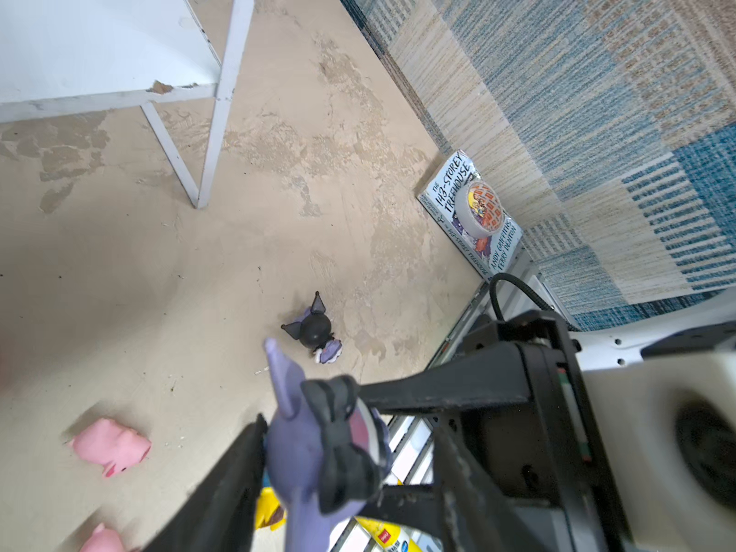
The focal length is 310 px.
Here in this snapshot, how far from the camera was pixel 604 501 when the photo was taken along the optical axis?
0.367ft

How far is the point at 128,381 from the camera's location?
0.821 ft

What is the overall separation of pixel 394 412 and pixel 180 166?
32.7 centimetres

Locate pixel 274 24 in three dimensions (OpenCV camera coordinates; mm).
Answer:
(-142, -354, 448)

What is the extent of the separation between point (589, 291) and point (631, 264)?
0.272 ft

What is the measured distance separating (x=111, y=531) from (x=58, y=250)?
20.9 centimetres

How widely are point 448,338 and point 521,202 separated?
1.011ft

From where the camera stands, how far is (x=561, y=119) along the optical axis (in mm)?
494

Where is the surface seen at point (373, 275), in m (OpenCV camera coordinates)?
(0.005, -0.001, 0.419)

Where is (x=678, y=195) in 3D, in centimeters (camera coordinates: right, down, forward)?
(43.4, -10.6, 46.0)

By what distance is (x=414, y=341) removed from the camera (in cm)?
42.7

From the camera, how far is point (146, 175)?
298mm

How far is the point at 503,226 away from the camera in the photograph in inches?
22.57

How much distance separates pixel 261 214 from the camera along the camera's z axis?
35.5cm

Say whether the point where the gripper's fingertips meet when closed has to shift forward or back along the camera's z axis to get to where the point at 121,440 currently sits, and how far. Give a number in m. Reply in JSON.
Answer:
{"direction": "forward", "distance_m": 0.123}

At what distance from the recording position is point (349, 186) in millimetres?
440

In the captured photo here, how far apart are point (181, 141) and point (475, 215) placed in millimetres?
420

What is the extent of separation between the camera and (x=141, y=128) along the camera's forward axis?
12.09 inches

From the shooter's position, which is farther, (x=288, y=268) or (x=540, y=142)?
(x=540, y=142)

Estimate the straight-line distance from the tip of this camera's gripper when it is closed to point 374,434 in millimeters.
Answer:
9

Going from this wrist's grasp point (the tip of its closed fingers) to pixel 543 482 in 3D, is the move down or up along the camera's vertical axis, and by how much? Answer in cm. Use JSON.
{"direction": "down", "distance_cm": 1.8}

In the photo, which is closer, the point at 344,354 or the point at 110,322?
the point at 110,322

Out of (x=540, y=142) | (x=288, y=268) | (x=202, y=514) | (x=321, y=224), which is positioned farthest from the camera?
(x=540, y=142)

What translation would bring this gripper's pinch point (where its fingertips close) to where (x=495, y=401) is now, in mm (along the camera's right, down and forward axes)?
(53, -5, 24)

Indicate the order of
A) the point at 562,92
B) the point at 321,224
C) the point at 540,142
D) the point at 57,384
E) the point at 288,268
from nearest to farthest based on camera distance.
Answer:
the point at 57,384
the point at 288,268
the point at 321,224
the point at 562,92
the point at 540,142

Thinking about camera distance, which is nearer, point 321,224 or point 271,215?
point 271,215

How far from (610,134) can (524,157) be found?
0.385ft
